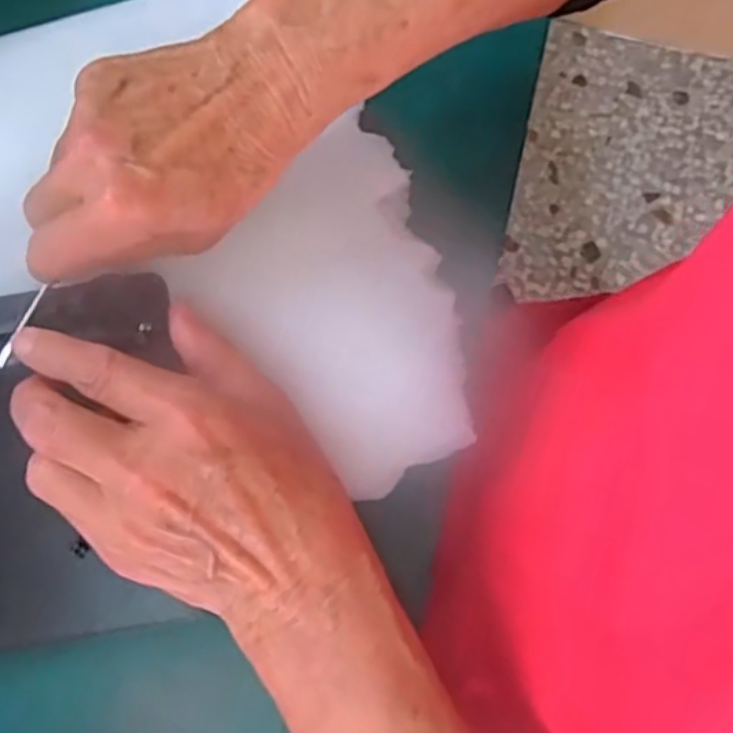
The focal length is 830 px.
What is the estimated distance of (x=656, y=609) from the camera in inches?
10.51

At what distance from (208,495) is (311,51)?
0.160 meters

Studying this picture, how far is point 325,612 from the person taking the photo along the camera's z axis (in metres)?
0.289

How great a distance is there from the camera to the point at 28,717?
1.013 feet

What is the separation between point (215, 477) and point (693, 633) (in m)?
0.141

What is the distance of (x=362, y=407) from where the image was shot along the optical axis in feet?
1.095

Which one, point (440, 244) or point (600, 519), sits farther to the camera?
point (440, 244)

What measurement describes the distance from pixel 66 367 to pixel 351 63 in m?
0.151

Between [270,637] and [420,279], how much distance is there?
0.495ft

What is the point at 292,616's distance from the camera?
0.290 m

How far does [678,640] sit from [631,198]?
1.019 metres

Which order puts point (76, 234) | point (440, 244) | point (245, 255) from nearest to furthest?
point (76, 234)
point (245, 255)
point (440, 244)

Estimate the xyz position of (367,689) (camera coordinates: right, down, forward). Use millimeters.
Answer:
(-2, 101, 284)

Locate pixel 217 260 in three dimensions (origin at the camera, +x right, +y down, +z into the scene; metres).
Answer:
(-0.061, -0.044, 0.332)

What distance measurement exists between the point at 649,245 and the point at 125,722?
3.378 feet

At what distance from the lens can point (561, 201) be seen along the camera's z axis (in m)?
1.171

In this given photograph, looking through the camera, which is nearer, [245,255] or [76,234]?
[76,234]

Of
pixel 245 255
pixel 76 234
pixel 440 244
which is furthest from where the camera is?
pixel 440 244

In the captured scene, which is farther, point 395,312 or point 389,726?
point 395,312

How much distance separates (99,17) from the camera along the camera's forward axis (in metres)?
0.345

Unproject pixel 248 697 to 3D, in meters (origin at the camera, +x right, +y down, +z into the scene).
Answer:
(-0.046, 0.120, 0.320)

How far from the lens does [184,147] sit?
11.04 inches

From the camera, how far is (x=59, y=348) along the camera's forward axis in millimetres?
291
